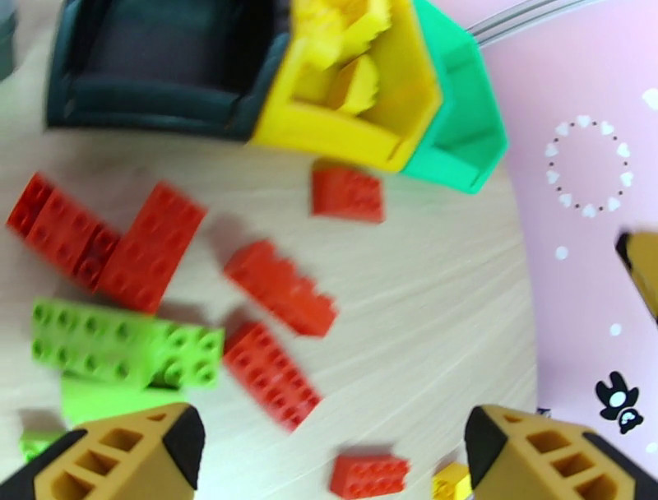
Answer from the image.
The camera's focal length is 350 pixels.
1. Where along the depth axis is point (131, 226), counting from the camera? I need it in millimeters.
The depth is 145 mm.
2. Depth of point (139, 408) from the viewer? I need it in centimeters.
I'd say 12.5 cm.
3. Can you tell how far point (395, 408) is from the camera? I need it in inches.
Somewhere near 10.2 in.
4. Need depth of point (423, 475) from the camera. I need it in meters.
Looks like 0.273 m.
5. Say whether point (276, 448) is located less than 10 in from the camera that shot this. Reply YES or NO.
YES.
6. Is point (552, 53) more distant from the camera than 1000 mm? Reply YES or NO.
NO.
